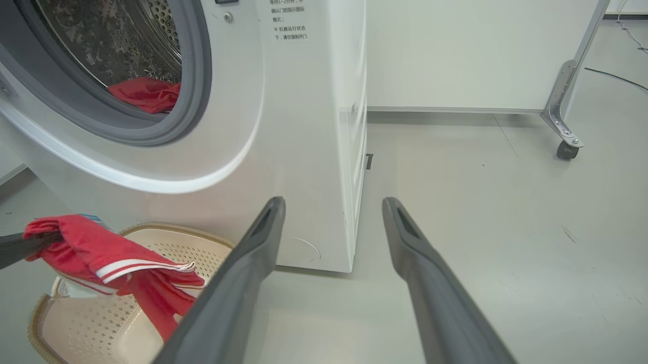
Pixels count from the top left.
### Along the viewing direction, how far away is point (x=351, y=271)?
43.6 cm

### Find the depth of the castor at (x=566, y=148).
64.5 cm

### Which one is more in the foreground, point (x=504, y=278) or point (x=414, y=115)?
Point (x=504, y=278)

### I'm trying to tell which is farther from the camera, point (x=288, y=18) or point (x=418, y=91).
Point (x=418, y=91)

